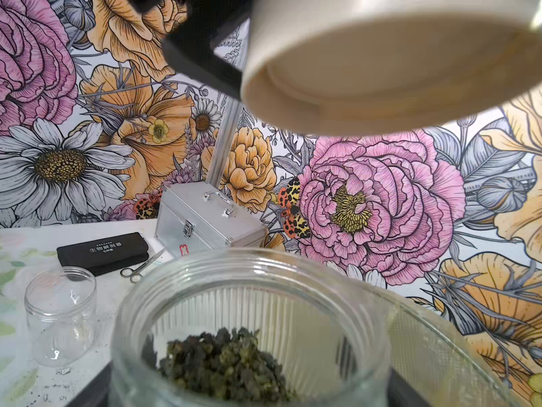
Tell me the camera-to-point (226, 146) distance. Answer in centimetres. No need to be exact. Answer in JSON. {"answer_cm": 79}
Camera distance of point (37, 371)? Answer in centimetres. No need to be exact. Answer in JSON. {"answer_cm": 29}
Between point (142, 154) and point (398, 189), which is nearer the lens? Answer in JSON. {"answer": "point (398, 189)"}
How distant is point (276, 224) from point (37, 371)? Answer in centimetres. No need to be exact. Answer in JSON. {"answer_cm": 55}
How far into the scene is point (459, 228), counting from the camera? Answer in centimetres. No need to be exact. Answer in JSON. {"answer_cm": 42}
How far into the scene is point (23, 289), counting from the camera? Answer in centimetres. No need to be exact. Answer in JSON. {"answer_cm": 36}
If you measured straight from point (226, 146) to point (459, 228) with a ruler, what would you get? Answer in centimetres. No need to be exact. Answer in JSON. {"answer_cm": 64}
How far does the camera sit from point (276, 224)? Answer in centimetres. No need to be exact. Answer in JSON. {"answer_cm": 68}
